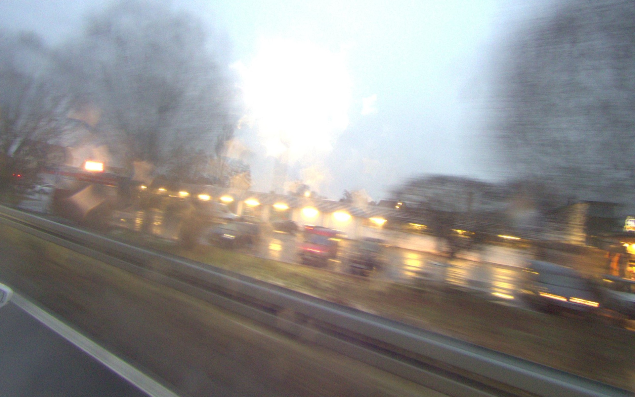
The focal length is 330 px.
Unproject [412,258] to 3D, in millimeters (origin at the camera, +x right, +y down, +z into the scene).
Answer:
(11676, 6088, 40733)

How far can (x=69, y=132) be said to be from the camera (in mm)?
17458

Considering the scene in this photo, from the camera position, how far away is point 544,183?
4363mm

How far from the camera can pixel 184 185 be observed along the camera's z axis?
9.99 metres

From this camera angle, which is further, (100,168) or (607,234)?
(100,168)

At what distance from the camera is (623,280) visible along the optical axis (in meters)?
4.21

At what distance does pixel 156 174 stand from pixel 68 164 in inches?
489

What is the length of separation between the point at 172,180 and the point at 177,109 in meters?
2.24

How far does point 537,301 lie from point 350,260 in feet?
36.1

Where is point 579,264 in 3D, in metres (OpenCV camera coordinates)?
(3.47, 0.74, 4.34)

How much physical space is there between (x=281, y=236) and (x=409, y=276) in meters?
15.4

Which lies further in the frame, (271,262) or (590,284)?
(271,262)

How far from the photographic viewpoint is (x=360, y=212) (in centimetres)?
4358

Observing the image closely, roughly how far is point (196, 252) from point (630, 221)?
55.3ft

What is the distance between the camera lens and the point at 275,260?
16572mm

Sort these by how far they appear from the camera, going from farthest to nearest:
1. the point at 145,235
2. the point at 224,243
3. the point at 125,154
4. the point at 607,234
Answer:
the point at 224,243
the point at 145,235
the point at 125,154
the point at 607,234

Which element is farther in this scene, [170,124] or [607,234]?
[170,124]

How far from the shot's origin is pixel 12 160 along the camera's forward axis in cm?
1610

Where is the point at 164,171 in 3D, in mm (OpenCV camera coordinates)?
(-4444, -997, 9371)

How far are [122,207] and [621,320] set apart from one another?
443 inches

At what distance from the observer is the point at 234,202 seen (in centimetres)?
5275

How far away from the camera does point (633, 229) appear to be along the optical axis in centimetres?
429

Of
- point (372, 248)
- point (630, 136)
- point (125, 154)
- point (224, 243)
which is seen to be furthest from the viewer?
point (224, 243)
